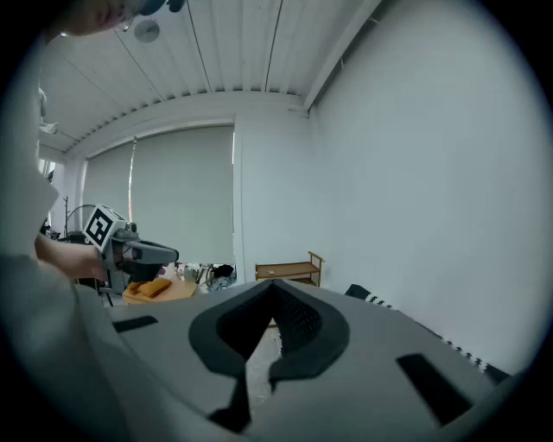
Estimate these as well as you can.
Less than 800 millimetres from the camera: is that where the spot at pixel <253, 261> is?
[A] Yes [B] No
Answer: [B]
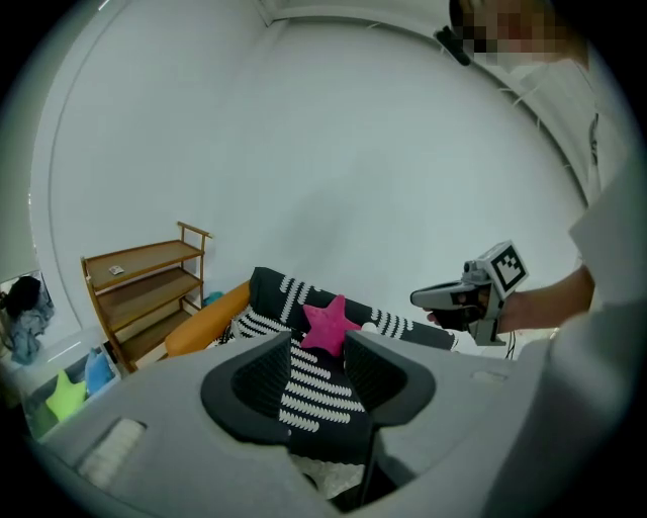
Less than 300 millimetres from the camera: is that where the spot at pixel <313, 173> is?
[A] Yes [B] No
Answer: [B]
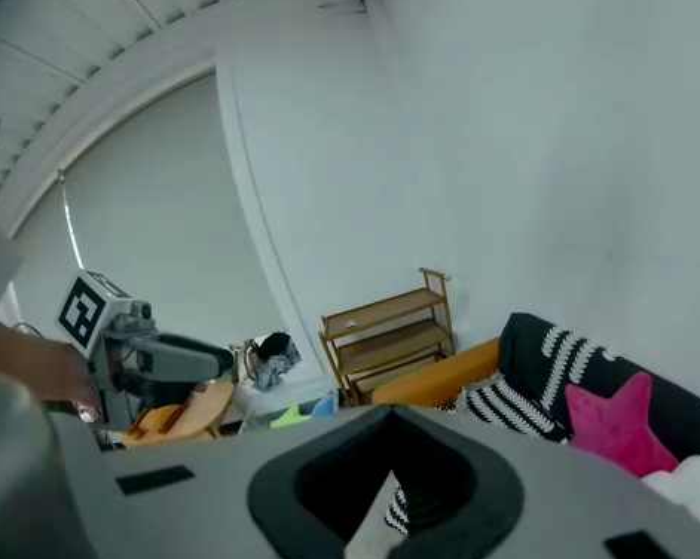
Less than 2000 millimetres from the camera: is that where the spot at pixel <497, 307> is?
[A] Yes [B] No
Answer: [A]
